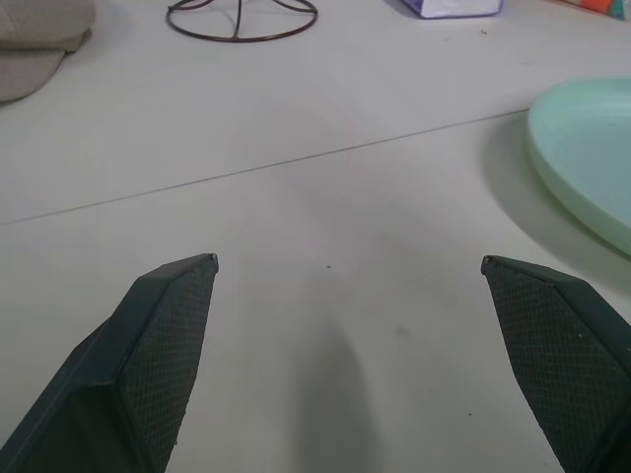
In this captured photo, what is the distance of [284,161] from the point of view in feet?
0.76

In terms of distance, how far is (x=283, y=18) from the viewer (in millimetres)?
403

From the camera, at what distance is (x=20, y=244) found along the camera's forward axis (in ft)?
0.61

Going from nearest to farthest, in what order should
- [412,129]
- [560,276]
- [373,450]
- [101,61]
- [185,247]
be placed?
[560,276] < [373,450] < [185,247] < [412,129] < [101,61]

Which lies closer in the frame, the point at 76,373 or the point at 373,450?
the point at 76,373

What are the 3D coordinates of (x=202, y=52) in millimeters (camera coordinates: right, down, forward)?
(-101, -165, 344)

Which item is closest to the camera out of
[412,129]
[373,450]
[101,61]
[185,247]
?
[373,450]

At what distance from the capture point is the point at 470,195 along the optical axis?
213 millimetres

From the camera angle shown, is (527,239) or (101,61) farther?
(101,61)

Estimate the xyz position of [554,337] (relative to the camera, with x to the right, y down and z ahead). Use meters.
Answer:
(0.045, 0.019, 0.073)

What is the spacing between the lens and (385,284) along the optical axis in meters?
0.17

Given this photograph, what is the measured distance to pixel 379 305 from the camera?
0.16 metres

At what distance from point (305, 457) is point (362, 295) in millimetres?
66

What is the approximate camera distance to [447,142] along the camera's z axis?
249 millimetres

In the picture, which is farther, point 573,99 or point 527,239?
point 573,99

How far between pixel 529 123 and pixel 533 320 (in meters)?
0.19

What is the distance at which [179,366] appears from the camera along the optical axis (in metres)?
0.07

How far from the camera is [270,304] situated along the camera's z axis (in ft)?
0.53

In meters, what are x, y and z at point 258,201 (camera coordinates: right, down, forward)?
(-0.030, -0.019, 0.207)

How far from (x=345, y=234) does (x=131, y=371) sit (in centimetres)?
14.0

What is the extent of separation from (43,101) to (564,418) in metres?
0.35

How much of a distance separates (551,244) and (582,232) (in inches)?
0.84
